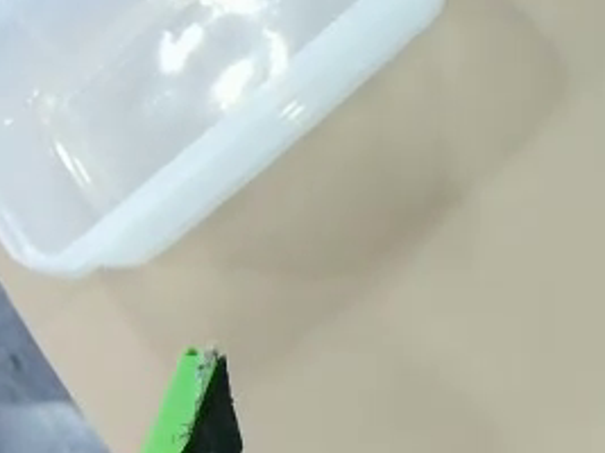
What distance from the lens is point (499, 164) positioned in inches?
20.18

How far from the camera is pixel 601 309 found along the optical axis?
18.82 inches

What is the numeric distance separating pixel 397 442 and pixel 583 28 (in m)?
0.297

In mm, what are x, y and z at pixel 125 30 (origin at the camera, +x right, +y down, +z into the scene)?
(-136, -143, 599)

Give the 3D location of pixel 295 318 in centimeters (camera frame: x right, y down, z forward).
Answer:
(-0.5, 6.0, 53.7)

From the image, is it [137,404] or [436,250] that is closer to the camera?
[436,250]

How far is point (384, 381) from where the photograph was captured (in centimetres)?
51.2

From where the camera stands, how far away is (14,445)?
5.317 ft

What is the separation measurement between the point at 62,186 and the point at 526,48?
0.335 m

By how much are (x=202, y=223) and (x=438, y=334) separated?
0.587 feet

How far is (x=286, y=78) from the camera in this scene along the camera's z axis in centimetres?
44.1

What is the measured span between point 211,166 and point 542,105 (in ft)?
0.706

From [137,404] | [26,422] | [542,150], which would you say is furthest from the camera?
[26,422]

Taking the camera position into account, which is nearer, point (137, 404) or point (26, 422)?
point (137, 404)

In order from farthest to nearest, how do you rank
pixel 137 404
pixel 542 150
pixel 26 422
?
1. pixel 26 422
2. pixel 137 404
3. pixel 542 150

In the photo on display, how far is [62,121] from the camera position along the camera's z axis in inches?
23.75

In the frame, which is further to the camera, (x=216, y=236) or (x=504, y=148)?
(x=216, y=236)

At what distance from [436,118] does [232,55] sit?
6.03 inches

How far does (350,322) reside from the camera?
0.525m

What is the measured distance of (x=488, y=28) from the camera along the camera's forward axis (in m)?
0.530

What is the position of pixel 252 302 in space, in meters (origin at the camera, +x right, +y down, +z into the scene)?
(-0.034, 0.051, 0.547)

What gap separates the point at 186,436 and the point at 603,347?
40.6cm

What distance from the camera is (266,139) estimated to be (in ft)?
1.640
